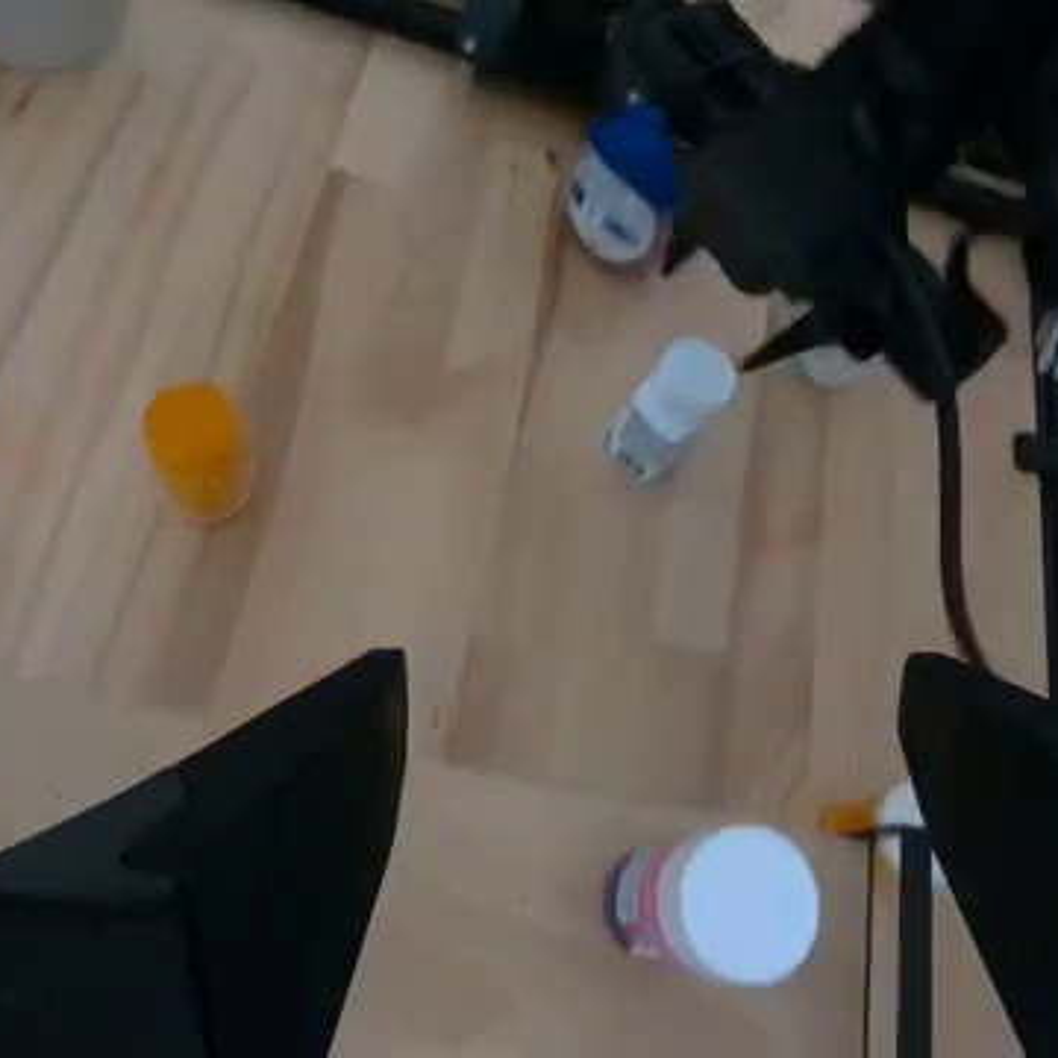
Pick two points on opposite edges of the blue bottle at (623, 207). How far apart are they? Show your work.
Physical size ≈ 8.6 cm
Endpoints: (623, 110), (623, 265)
Size in the image = 265 − 110 = 155 px
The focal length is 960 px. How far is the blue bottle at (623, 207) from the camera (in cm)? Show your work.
Depth = focal length × physical size / size in the image = 960 × 8.6 / 155 = 53.3 cm
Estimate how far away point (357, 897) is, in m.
0.089
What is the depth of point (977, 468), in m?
0.606
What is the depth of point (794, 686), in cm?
51.7
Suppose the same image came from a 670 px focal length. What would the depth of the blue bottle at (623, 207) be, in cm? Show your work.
Depth = focal length × physical size / size in the image = 670 × 8.6 / 155 = 37.2 cm
